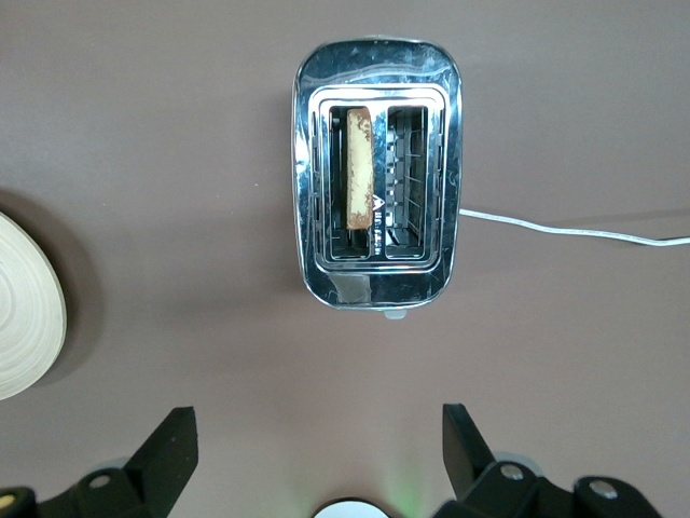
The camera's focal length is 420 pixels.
Prompt: What's the z-distance of the spot at (575, 231) from the camera?
Response: 57 centimeters

Prompt: Which is closer to the camera if you compare the spot at (187, 231) and the spot at (607, 452)?
Response: The spot at (187, 231)

Prompt: Estimate the distance between the camera and the spot at (578, 36).
Response: 51 centimeters

Prompt: Work out how far the spot at (257, 287) is from the camera's viewpoint.
Response: 59 centimeters

Prompt: how far away is the spot at (153, 220) from the camera in this shot
Response: 56 centimeters

Prompt: What's the distance to the spot at (658, 117) from the camera position?
Response: 54 centimeters

Prompt: dist the spot at (607, 452) to the spot at (658, 117)?
Response: 51 centimeters

Prompt: In the actual world, the spot at (575, 231) is how far from the spot at (153, 220)?
Response: 58 centimeters

